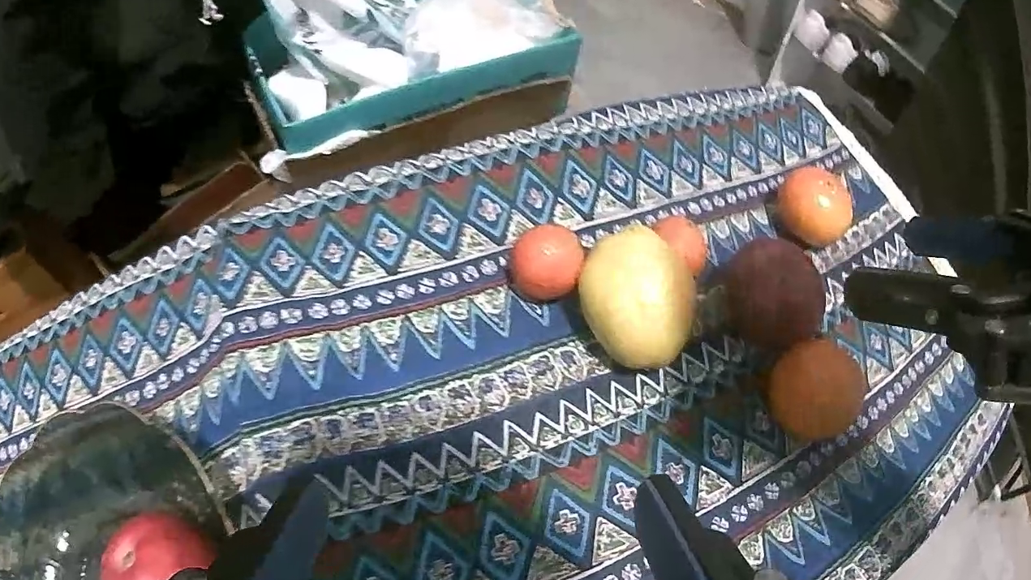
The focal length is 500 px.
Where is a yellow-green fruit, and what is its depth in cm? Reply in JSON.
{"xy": [637, 289], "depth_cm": 25.3}
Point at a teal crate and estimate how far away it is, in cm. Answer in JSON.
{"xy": [430, 95], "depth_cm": 44.5}
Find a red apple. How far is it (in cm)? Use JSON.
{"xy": [155, 545], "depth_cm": 18.7}
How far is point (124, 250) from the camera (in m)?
0.636
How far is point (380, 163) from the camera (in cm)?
49.0
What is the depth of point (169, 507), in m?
0.234
